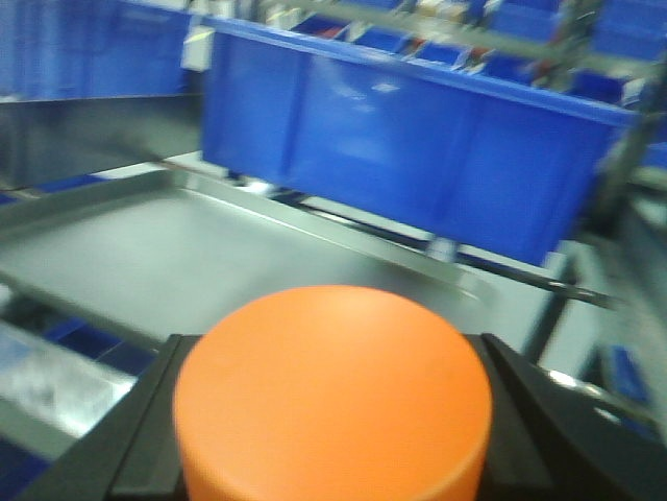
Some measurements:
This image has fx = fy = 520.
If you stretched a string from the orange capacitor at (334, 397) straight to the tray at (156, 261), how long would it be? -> Approximately 33cm.
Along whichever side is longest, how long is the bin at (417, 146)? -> Approximately 44cm.
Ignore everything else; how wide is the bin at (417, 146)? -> Approximately 17cm.
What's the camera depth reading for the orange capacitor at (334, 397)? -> Approximately 7cm.
